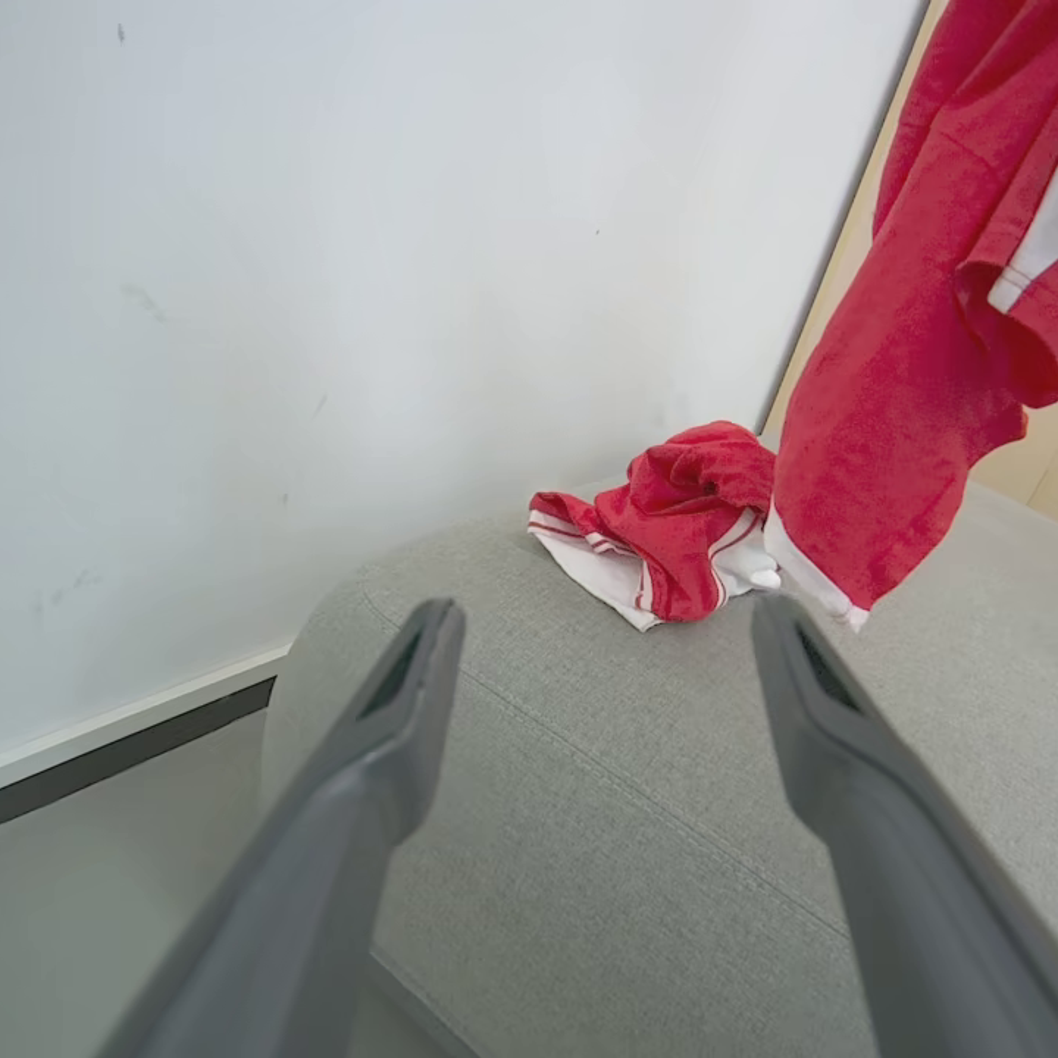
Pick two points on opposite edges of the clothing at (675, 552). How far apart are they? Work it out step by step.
Actual size ~ 12.1 cm
Endpoints: (636, 457), (702, 616)
Size in pixels = sqrt((702 - 636)**2 + (616 - 457)**2) = 172 px
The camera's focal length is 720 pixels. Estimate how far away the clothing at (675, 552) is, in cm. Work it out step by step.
Distance = focal length * actual size / size in pixels = 720 * 12.1 / 172 = 50.7 cm
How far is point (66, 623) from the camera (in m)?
0.57
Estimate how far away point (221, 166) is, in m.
0.50
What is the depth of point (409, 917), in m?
0.44
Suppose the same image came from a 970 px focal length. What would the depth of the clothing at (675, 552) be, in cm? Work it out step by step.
Distance = focal length * actual size / size in pixels = 970 * 12.1 / 172 = 68.2 cm
